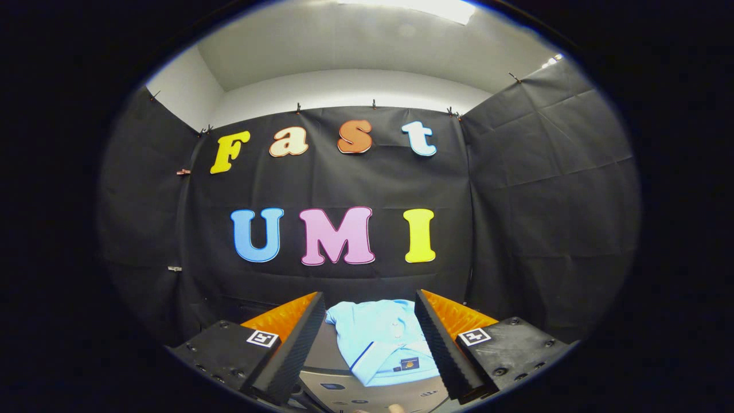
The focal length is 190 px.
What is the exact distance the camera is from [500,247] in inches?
29.43

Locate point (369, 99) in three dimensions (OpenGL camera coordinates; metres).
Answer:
(-0.022, 0.950, -1.118)

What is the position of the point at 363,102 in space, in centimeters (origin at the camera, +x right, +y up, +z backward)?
(-6.2, 90.8, -110.8)

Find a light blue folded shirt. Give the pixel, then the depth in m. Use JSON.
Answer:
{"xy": [382, 338], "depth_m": 0.307}

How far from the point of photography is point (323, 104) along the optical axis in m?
1.091

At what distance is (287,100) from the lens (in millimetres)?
1181

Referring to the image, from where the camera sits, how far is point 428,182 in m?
0.964

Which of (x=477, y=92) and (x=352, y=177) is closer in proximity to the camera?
(x=352, y=177)

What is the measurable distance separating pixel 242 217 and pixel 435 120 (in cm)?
135.9

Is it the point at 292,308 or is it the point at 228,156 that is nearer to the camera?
the point at 292,308

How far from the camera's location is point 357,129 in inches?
39.21

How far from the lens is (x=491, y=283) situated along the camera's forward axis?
29.30 inches

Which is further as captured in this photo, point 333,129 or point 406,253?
point 333,129

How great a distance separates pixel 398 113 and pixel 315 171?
0.693 m

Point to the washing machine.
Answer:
(324, 358)

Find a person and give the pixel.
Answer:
(395, 409)

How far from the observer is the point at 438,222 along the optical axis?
0.920 meters

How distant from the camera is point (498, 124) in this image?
74.2 cm

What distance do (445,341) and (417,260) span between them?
849 mm

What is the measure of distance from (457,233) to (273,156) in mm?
1125
